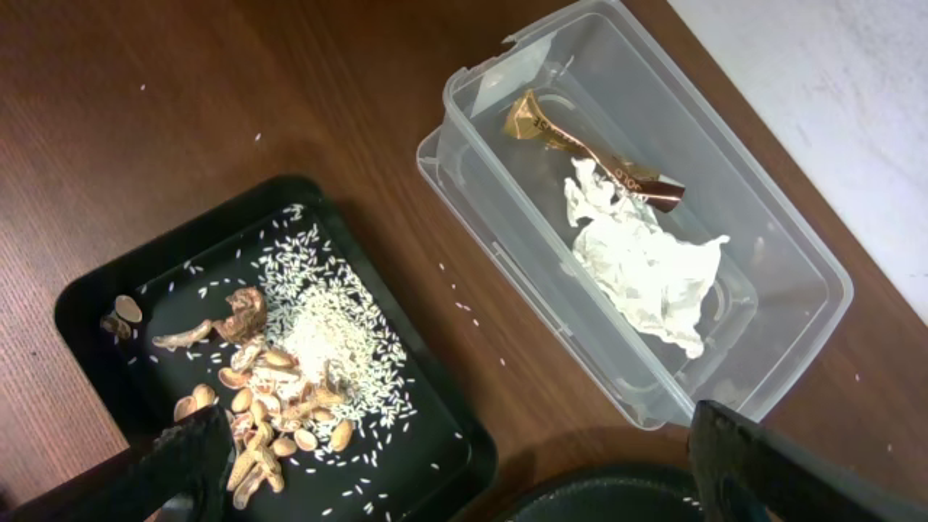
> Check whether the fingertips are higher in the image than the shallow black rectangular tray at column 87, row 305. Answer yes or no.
No.
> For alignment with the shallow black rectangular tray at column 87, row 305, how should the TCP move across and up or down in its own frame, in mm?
The in-plane displacement from the gripper axis to the shallow black rectangular tray at column 87, row 305 amounts to 255 millimetres to the left and 92 millimetres down.
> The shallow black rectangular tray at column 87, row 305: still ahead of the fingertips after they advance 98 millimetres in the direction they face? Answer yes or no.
yes
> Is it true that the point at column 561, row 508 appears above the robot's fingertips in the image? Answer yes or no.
No.
